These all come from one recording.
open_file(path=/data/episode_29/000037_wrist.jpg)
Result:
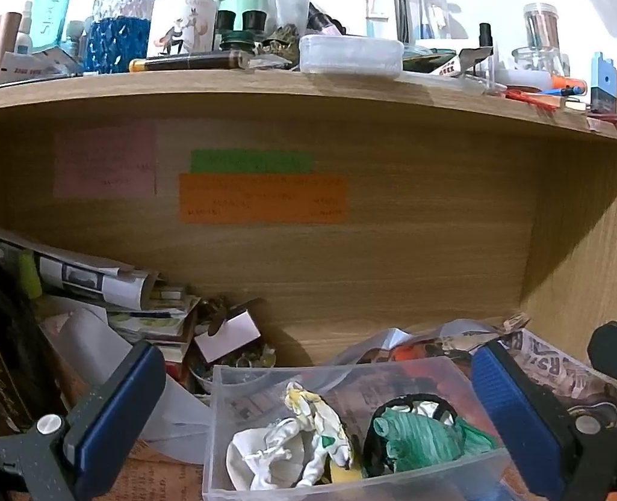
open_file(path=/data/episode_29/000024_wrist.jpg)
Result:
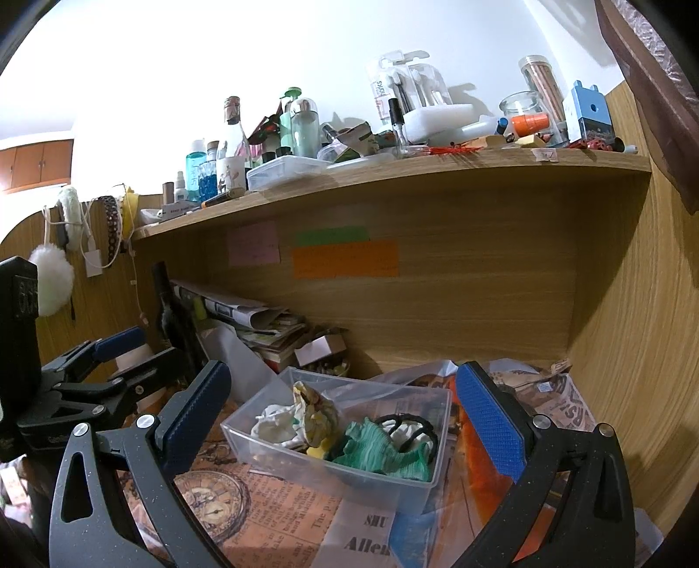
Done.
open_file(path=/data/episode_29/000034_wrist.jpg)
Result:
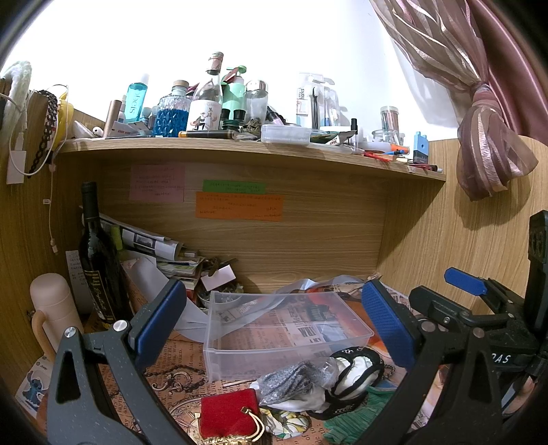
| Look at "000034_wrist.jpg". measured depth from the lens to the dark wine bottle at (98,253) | 236mm |
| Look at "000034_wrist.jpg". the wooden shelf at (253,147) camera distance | 263mm |
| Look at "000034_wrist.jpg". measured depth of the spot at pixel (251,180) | 484mm |
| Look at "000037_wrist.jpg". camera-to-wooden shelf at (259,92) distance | 214mm |
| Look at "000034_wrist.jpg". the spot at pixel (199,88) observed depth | 281mm |
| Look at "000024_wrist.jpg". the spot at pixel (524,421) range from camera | 64mm |
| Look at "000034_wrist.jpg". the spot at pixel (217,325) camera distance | 331mm |
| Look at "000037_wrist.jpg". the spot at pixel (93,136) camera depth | 389mm |
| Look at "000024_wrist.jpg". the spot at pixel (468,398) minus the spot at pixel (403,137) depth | -111mm |
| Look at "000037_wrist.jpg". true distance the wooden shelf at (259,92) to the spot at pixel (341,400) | 352mm |
